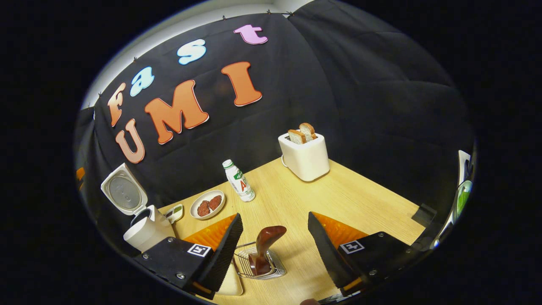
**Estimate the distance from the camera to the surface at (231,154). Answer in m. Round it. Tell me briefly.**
Somewhere near 0.77 m.

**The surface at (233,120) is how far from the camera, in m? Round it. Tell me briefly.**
Estimated at 0.70 m.

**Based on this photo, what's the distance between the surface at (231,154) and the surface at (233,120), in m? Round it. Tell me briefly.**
About 0.23 m.

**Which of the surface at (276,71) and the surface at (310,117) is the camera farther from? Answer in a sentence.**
The surface at (310,117) is deeper.

